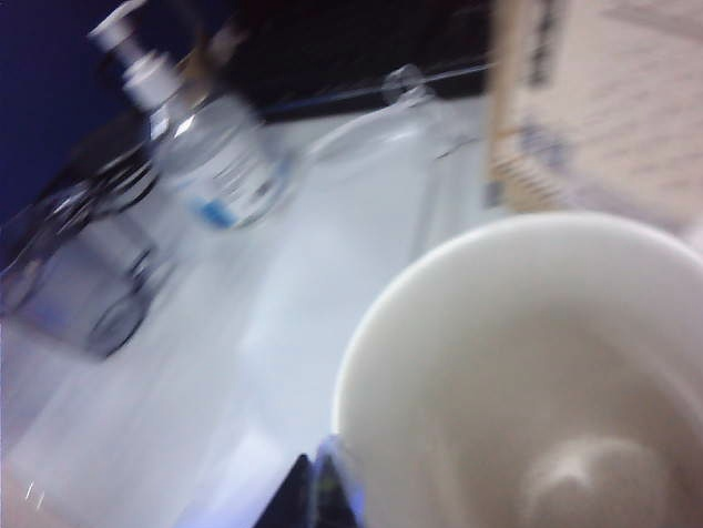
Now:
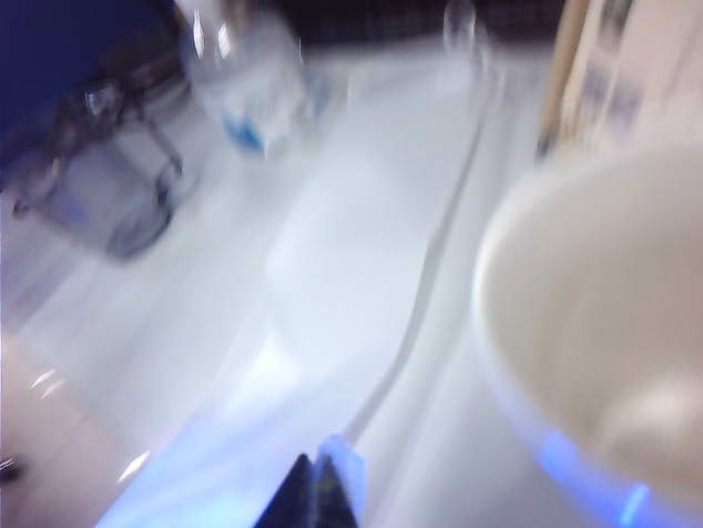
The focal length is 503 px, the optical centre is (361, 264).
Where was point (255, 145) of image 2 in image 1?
[225, 224]
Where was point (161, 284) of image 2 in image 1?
[143, 376]
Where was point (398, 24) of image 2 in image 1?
[349, 93]
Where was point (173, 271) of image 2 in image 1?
[155, 361]
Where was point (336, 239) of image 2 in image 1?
[313, 306]
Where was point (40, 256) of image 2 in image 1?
[21, 363]
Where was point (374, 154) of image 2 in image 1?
[341, 217]
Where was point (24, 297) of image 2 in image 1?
[8, 408]
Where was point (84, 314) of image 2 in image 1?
[68, 418]
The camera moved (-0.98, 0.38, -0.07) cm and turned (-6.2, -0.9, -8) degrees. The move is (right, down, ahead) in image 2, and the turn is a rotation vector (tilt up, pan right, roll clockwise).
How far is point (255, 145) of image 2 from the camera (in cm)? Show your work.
Same point in image 1: (225, 224)
Lens distortion: small
Corrected for the turn = (225, 224) rotated by (6.2, 0.9, 8) degrees = (242, 151)
Disparity in x = 242 − 255 = -13 px
Pixels from centre = 242 − 361 = -119 px
Depth = (focal length × move right − pixels from centre × move ahead) ÷ disparity = (503 × (-0.98) − (-119) × (-0.07)) ÷ (-13) = (-492.94 − 8.33) ÷ (-13) = -501.27 ÷ (-13) = 38.6 cm
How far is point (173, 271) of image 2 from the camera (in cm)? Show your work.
Same point in image 1: (155, 361)
Lens distortion: small
Corrected for the turn = (155, 361) rotated by (6.2, 0.9, 8) degrees = (159, 277)
Disparity in x = 159 − 173 = -14 px
Pixels from centre = 159 − 361 = -202 px
Depth = (focal length × move right − pixels from centre × move ahead) ÷ disparity = (503 × (-0.98) − (-202) × (-0.07)) ÷ (-14) = (-492.94 − 14.14) ÷ (-14) = -507.08 ÷ (-14) = 36.2 cm
